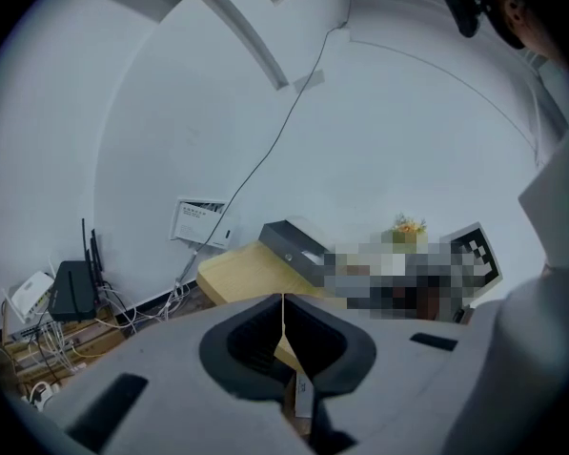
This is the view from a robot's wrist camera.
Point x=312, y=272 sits 36.5 centimetres from the camera.
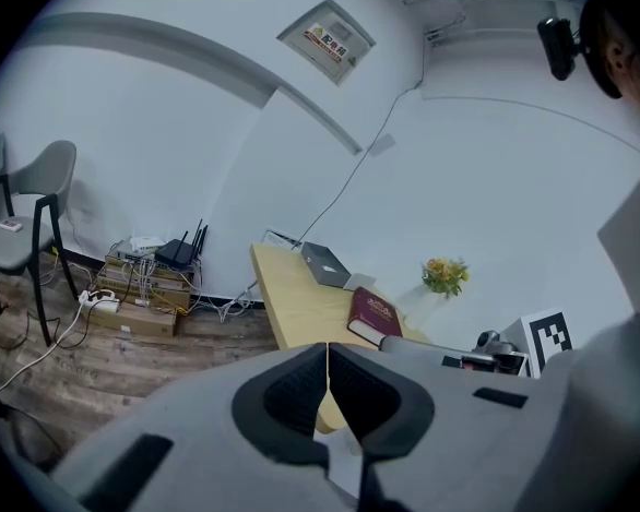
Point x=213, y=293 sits 106.4 centimetres from the camera.
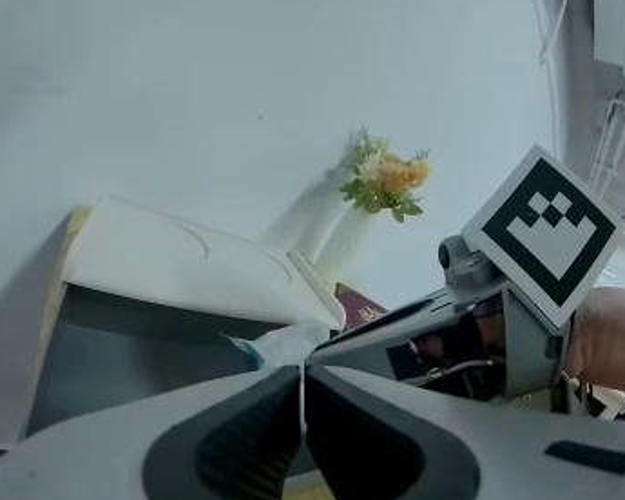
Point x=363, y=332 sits 17.2 centimetres from the camera.
